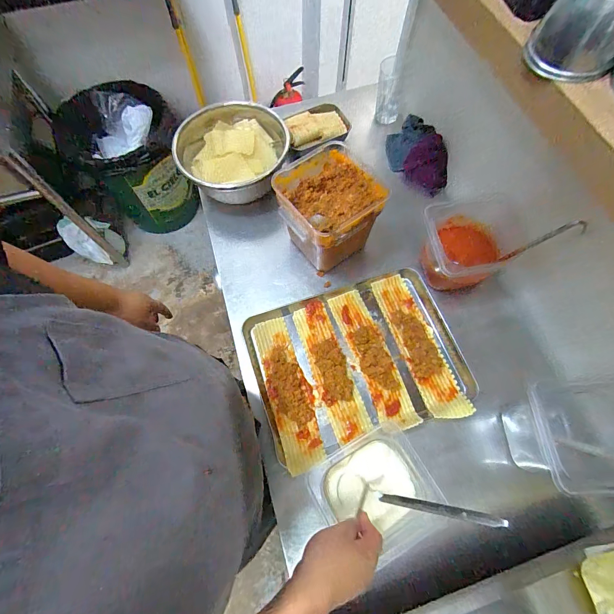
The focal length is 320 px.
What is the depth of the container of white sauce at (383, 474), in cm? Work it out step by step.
Edge pixels: (346, 445), (412, 547)
True span ~ 20.3 cm
Span in the image = sqrt((412 - 346)**2 + (547 - 445)**2) = 121 px
Depth = focal length * true span / span in the image = 320 * 20.3 / 121 = 53.7 cm
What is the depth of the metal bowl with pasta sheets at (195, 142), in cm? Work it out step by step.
Edge pixels: (171, 147), (290, 147)
True span ~ 29.4 cm
Span in the image = 290 - 171 = 119 px
Depth = focal length * true span / span in the image = 320 * 29.4 / 119 = 79.1 cm
